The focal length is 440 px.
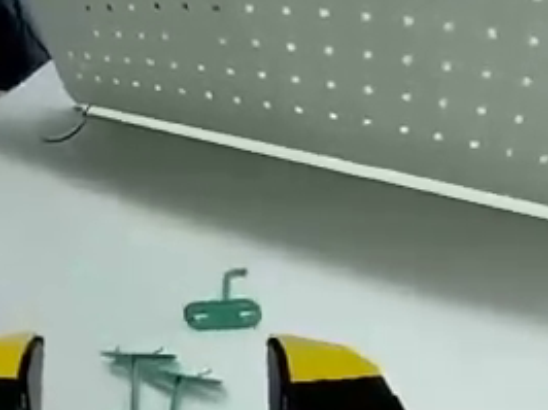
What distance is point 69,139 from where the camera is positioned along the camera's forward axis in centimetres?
40.3

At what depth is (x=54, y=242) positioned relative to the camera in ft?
1.018

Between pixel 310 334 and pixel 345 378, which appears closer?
pixel 345 378

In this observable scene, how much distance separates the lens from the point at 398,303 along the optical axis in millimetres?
255

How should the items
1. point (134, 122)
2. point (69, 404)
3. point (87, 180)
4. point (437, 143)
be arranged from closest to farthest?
point (69, 404) < point (437, 143) < point (87, 180) < point (134, 122)

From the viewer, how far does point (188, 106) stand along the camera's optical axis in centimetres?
35.4

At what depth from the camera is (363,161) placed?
0.318 metres

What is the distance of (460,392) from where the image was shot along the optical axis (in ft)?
0.696

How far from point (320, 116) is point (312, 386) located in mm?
240

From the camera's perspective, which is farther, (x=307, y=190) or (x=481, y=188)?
(x=307, y=190)

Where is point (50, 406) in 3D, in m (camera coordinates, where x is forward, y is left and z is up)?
(0.220, 0.123, -0.129)

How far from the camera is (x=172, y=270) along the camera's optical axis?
28.7 cm

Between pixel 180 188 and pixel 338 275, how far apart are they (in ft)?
0.477

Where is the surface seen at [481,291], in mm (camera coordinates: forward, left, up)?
(251, -133, -57)

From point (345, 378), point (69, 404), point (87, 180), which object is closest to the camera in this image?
point (345, 378)

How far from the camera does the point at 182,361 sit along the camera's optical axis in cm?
24.1

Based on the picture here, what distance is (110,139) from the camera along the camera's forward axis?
395 millimetres

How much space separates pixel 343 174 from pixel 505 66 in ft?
0.491

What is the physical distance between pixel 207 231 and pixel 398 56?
6.85 inches

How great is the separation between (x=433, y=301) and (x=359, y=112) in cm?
13.2

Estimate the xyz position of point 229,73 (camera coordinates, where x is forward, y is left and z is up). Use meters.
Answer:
(0.309, 0.031, 0.096)

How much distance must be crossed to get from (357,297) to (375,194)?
85 millimetres

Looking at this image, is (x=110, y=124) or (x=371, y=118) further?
(x=110, y=124)
